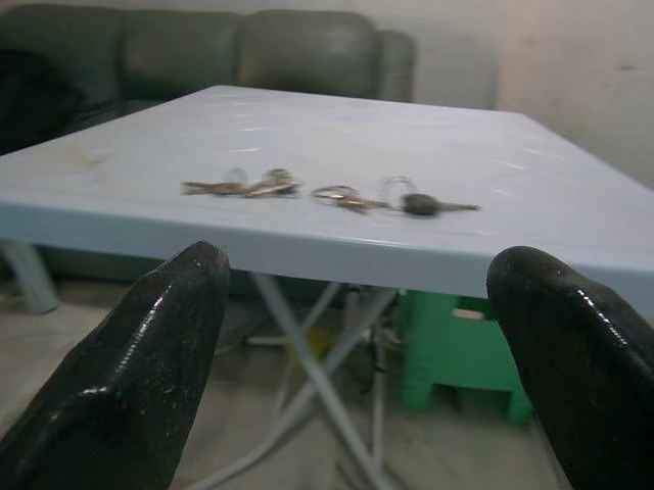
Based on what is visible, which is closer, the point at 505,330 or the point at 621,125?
the point at 505,330

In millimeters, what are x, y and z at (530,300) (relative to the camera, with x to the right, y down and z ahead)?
(41, 12, 83)

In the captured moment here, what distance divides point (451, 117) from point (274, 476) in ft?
2.781

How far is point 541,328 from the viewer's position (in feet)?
0.262

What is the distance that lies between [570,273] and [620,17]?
3.724 ft

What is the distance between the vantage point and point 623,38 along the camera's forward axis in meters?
0.897

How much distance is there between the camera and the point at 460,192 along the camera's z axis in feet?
1.467

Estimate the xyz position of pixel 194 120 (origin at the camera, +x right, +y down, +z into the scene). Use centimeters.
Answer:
(-23.4, -21.0, 74.2)

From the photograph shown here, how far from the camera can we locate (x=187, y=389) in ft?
0.246

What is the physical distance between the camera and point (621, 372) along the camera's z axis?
61 mm

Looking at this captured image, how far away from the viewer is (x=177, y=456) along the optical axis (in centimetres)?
7.3

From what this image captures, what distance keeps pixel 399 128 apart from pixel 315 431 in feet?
2.423

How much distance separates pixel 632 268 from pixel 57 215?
19.34 inches

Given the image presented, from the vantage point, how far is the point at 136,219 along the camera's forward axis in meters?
0.373

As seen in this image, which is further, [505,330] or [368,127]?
[368,127]

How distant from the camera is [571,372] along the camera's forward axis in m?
0.071

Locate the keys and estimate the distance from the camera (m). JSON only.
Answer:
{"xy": [327, 193], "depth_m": 0.428}

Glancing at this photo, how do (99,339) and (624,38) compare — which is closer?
(99,339)
